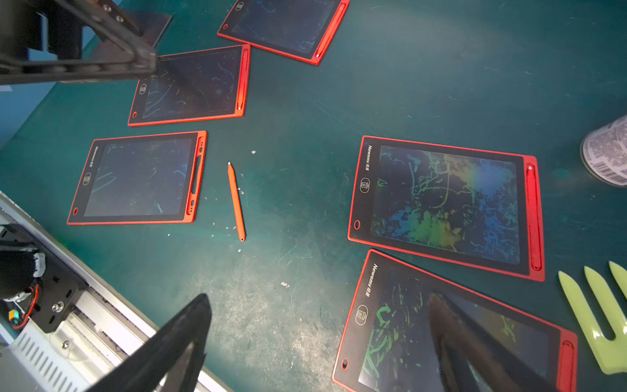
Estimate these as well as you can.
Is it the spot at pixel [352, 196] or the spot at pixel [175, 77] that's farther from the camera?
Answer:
The spot at pixel [175, 77]
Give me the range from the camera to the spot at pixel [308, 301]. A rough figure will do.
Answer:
~11 in
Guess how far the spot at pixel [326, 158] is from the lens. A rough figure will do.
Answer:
~13 in
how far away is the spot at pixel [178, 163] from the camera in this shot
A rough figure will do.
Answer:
~14 in
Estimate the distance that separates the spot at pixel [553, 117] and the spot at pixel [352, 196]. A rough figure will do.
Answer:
~12 in
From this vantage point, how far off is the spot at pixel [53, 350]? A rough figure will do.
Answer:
~12 in
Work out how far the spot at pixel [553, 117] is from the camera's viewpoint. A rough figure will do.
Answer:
~12 in
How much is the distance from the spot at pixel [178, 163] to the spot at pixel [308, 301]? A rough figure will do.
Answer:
~11 in
